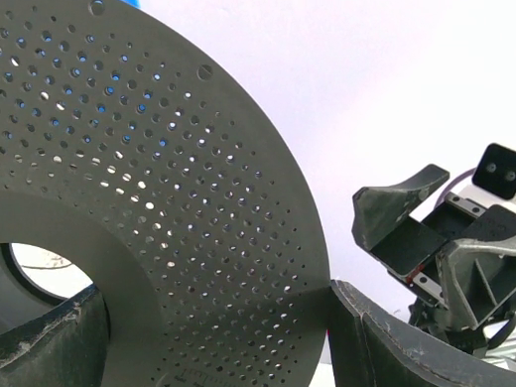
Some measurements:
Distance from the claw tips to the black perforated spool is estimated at 0.078 metres.
